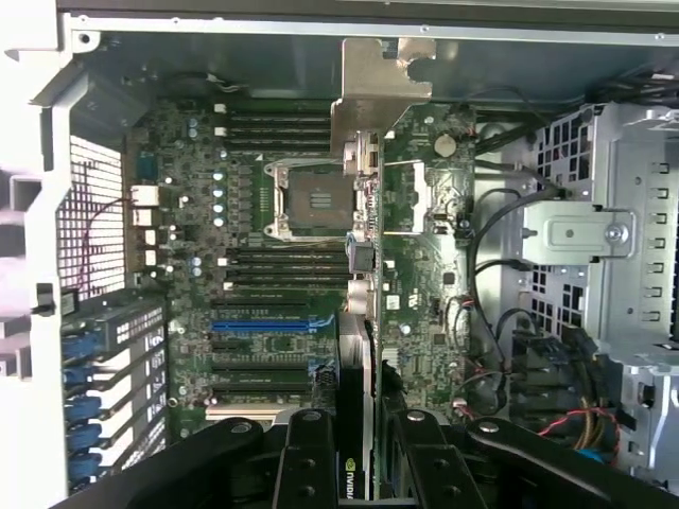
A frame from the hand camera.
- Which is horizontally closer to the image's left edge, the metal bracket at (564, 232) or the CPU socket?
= the CPU socket
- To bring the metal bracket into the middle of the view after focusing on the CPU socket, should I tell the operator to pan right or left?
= right
